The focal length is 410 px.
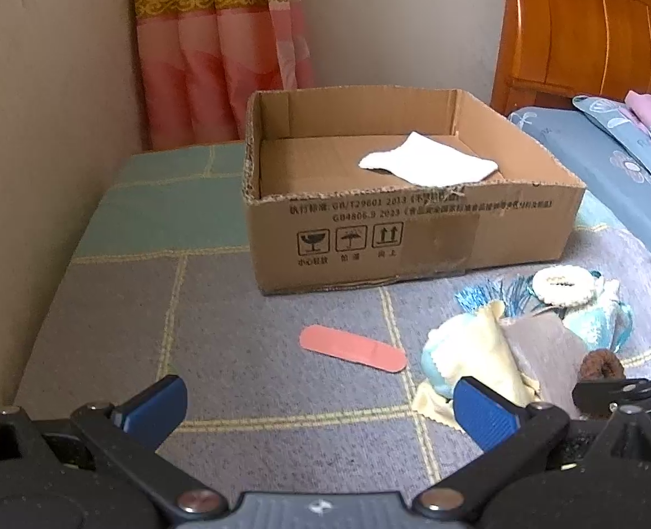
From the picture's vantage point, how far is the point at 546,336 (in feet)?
0.720

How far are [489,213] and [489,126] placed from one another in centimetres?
19.0

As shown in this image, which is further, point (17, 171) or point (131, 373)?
point (17, 171)

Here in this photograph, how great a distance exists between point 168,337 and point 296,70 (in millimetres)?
709

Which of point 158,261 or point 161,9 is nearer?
point 158,261

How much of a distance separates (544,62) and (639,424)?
47.30 inches

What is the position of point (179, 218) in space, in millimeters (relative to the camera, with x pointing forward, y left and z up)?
(357, 132, 42)

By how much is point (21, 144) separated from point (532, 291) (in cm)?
41.7

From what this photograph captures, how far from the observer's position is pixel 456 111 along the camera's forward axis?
468mm

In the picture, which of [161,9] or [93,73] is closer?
[93,73]

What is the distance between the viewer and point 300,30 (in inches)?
30.45

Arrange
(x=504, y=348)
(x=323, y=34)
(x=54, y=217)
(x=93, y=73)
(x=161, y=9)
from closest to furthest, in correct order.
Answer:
(x=504, y=348) → (x=54, y=217) → (x=93, y=73) → (x=161, y=9) → (x=323, y=34)

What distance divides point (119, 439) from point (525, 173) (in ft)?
1.244

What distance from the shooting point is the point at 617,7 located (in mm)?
881

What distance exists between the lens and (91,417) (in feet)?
0.271

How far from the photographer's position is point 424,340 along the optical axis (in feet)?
0.843

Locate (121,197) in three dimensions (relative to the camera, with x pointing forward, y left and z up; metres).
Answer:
(0.388, 0.211, 0.071)

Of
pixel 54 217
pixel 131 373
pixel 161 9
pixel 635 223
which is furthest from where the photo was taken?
pixel 635 223

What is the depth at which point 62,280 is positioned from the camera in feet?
0.963

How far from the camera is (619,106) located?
893 millimetres

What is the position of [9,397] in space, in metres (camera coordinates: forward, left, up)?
(0.211, 0.217, -0.089)

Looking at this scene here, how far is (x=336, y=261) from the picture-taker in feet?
0.896

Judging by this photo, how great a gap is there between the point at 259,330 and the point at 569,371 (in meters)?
0.194
